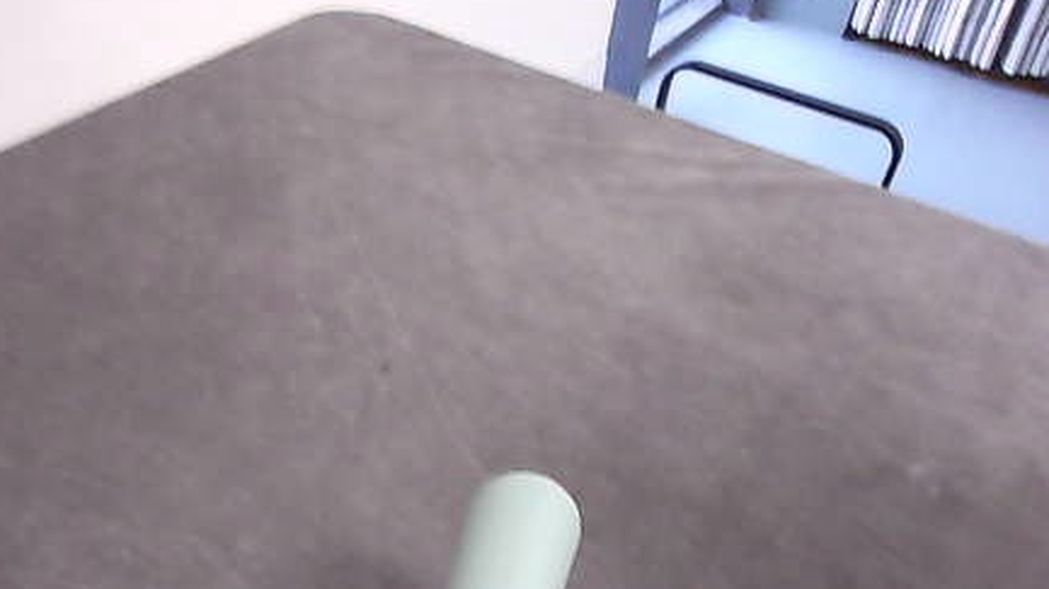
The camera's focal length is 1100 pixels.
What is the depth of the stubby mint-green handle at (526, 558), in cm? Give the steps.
Physical size ≈ 3.0 cm
Edge pixels: (462, 539), (569, 571)
Apparent size = √((569 - 462)² + (571 - 539)²) = 112 px
Depth = focal length · physical size / apparent size = 1100 · 3.0 / 112 = 29.5 cm
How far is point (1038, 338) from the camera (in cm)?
61.2
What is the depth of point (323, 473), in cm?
47.2
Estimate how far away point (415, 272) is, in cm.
59.6
